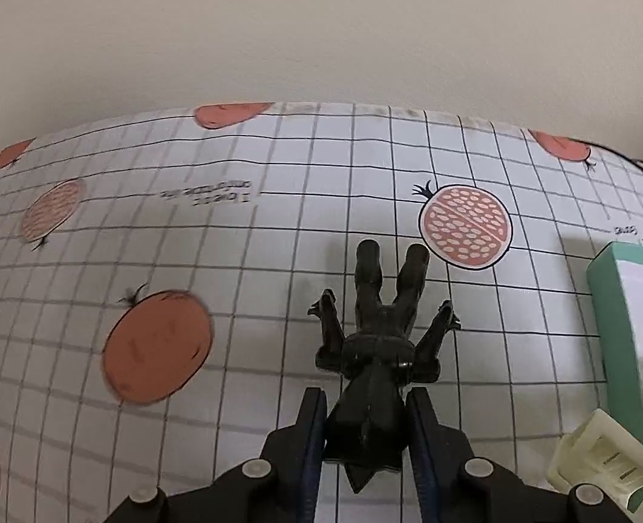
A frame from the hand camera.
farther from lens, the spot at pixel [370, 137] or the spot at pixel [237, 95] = the spot at pixel [237, 95]
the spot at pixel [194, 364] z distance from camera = 177 millimetres
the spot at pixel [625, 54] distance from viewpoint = 220 millimetres
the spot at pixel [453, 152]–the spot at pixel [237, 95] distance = 211 millimetres
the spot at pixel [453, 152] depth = 260 millimetres
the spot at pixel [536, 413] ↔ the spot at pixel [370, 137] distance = 216 millimetres
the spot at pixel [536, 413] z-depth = 155 millimetres
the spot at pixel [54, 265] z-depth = 218 millimetres
